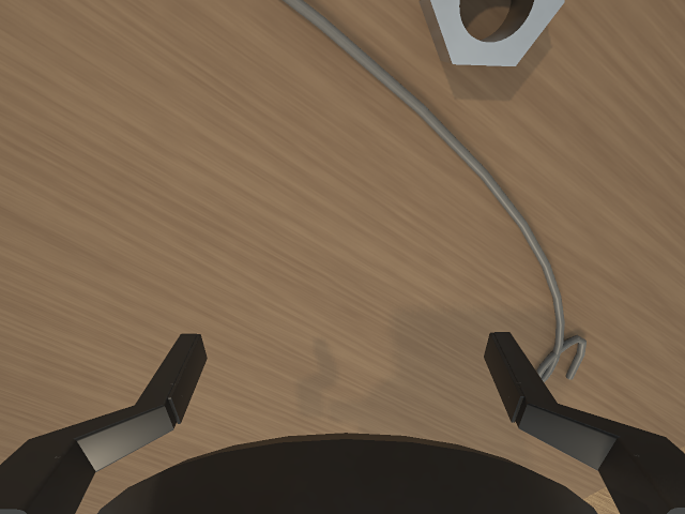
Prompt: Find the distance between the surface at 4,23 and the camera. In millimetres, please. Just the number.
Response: 145

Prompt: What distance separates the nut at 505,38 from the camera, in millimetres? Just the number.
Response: 130

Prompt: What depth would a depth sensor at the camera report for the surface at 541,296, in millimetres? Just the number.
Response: 210

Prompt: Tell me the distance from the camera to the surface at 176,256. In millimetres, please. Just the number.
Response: 198

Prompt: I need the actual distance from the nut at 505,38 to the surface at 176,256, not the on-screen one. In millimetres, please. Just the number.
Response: 175

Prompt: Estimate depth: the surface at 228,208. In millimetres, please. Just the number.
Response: 184

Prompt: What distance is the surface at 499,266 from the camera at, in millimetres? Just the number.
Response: 200

